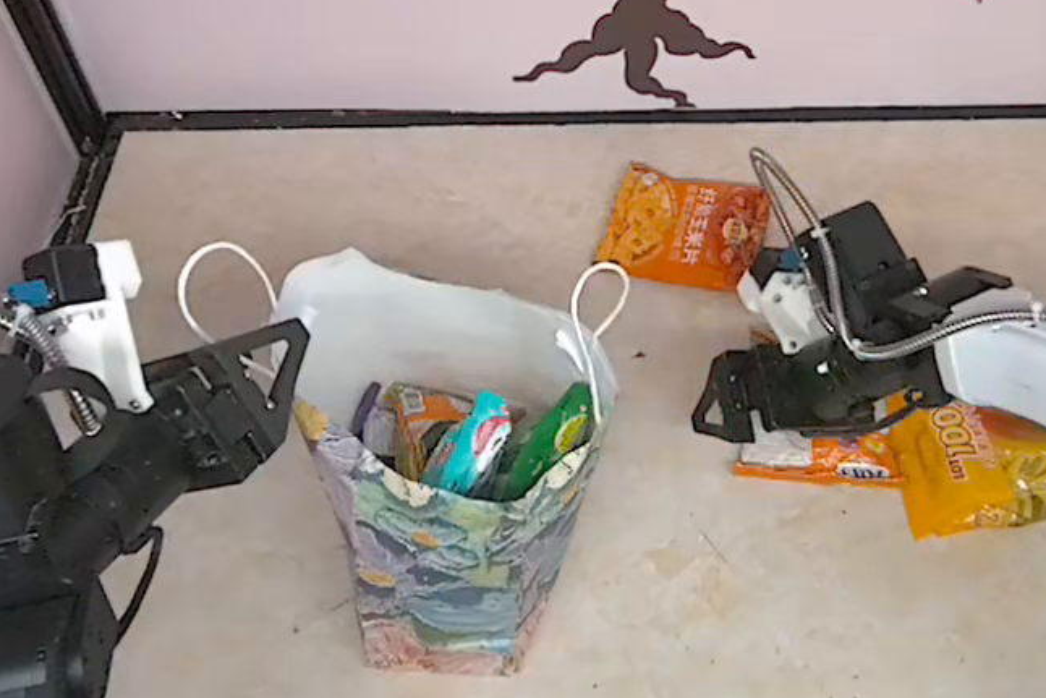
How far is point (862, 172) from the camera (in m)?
1.190
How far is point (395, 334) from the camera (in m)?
0.861
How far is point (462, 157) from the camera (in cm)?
120.8
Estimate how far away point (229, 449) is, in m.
0.593
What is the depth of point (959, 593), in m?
0.914
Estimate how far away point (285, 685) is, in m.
0.867
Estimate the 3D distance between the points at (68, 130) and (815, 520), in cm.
85.0
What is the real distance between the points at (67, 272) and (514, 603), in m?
0.365
